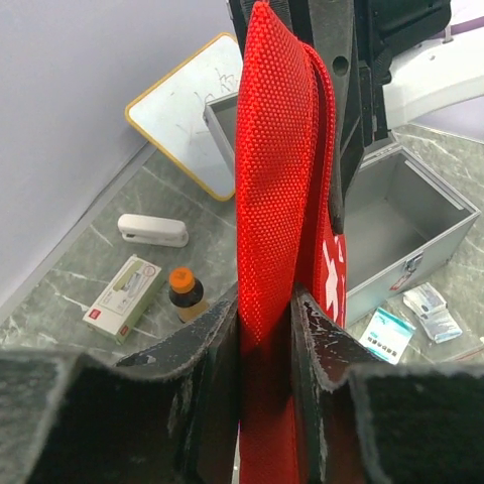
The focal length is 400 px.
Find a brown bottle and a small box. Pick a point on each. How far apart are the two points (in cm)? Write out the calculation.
Brown bottle: at (187, 287), depth ≈ 48.4 cm
Small box: at (119, 307), depth ≈ 52.8 cm
Gap across the image ≈ 10.7 cm
Depth gap = 52.8 - 48.4 = 4.4 cm
Total distance = sqrt(gap across the image^2 + depth gap^2) = sqrt(10.7^2 + 4.4^2) = 11.6 cm
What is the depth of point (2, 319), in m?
0.552
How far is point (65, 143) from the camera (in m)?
0.592
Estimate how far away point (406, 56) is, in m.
0.311
